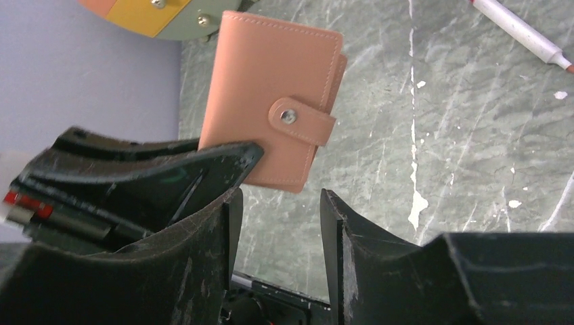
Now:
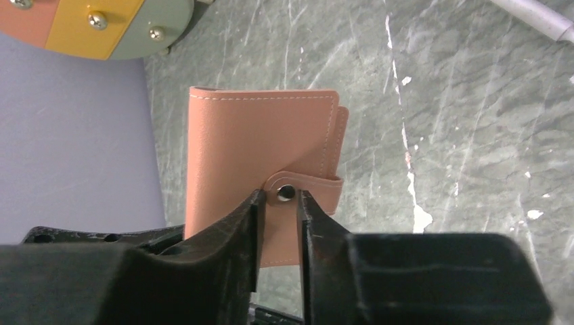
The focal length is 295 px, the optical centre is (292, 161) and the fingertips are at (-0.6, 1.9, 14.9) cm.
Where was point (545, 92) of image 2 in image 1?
[534, 103]
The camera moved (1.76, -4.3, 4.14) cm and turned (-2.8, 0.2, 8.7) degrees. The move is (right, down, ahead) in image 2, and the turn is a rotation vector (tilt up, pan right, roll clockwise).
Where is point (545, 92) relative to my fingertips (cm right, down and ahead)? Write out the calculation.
Match in image 1: (534, 103)
Lens distortion: small
Without the rotation = (534, 103) rotated by (2.8, -0.2, -8.7) degrees = (523, 52)
Disparity in y = 52 - 92 = -40 px
Pixels from centre = 52 - 161 = -109 px
Depth = (focal length * move down - pixels from centre * move ahead) / disparity = (295 * (-4.3) - (-109) * 4.14) / (-40) = (-1268.5 - (-451.26)) / (-40) = -817.24 / (-40) = 20.4 cm
Right of the camera: about 17.8 cm
Down from the camera: about -4.8 cm
Offset = (right, down, depth) - fingertips = (17.8, -4.8, 20.4) - (-0.6, 1.9, 14.9) = (18.4, -6.7, 5.5) cm
Between the fingers? no
